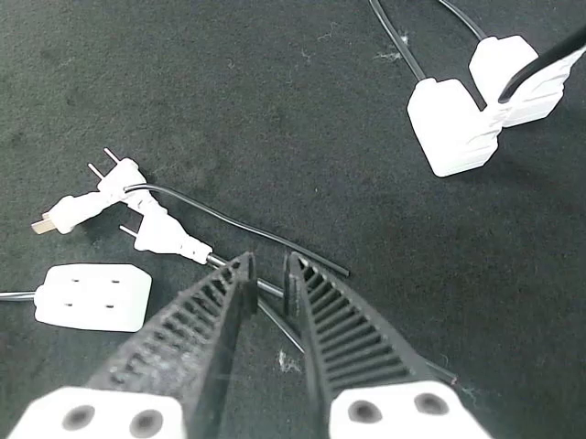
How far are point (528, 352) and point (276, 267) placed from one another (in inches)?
4.86

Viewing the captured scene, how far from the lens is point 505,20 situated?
26.6cm

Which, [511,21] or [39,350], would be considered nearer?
[39,350]

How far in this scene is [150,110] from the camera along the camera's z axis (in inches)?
10.52

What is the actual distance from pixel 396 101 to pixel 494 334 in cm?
14.0

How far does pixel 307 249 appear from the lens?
0.718ft

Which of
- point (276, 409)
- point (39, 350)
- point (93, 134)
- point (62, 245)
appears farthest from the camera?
point (93, 134)

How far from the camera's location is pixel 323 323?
0.102 meters

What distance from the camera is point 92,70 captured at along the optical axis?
0.940 ft

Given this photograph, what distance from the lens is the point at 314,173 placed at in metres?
0.237

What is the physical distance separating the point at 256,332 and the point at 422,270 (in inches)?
3.47

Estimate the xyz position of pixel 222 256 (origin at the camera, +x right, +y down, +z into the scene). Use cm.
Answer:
(-3.5, 2.3, 22.2)

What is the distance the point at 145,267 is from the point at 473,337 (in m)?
0.168

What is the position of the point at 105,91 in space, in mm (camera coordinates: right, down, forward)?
(-121, -82, 278)

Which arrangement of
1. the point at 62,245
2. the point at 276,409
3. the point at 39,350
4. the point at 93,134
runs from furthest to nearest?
the point at 93,134, the point at 62,245, the point at 39,350, the point at 276,409

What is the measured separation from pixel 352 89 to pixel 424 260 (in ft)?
0.377

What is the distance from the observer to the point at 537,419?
0.178m

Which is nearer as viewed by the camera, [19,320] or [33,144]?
[19,320]

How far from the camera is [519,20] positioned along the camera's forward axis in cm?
26.5

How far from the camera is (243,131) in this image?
0.254 metres

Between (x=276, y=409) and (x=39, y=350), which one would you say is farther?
(x=39, y=350)

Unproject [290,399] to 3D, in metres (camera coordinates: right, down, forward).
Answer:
(0.001, 0.085, 0.191)

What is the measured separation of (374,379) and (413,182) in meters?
0.160
